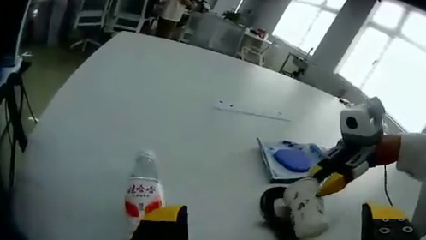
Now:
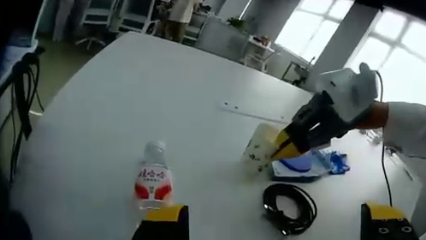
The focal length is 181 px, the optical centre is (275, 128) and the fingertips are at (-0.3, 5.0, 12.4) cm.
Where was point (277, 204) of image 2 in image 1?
[274, 208]
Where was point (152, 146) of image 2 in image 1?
[142, 157]
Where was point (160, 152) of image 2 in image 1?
[150, 162]
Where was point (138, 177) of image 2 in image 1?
[127, 193]
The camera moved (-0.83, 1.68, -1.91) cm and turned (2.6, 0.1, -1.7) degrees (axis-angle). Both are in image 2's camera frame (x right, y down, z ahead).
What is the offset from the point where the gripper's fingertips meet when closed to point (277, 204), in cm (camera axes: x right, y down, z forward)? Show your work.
In image 1: (274, 208)
Lens distortion: too large to triangulate
Depth by eye ≈ 31.1 cm
Right of the camera ≈ 0.4 cm
Down from the camera ≈ 14.0 cm
Offset = (right, down, depth) - fingertips = (0.4, 14.0, 31.1) - (-0.3, 5.0, 12.4) = (0.7, 9.0, 18.7) cm
Between the fingers? no
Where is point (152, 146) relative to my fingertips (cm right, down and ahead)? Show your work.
In image 1: (142, 157)
Lens distortion: too large to triangulate
Depth by eye ≈ 21.1 cm
Right of the camera ≈ -17.3 cm
Down from the camera ≈ 2.6 cm
Offset = (right, down, depth) - fingertips = (-17.3, 2.6, 21.1) - (-0.3, 5.0, 12.4) = (-17.0, -2.4, 8.7) cm
Between the fingers? no
